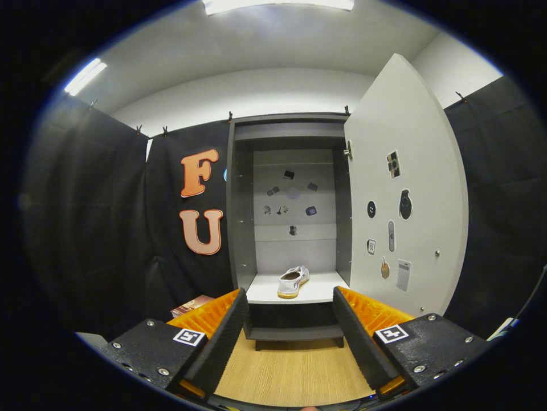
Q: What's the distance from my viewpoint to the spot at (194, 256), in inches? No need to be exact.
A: 41 inches
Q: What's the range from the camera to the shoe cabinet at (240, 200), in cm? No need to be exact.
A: 61 centimetres
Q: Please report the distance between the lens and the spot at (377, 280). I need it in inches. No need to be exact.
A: 12 inches
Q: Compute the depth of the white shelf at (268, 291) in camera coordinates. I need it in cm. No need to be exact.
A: 57 centimetres
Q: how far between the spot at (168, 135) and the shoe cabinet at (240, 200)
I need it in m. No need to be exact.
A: 1.06 metres
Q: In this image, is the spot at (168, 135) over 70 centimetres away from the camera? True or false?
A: true
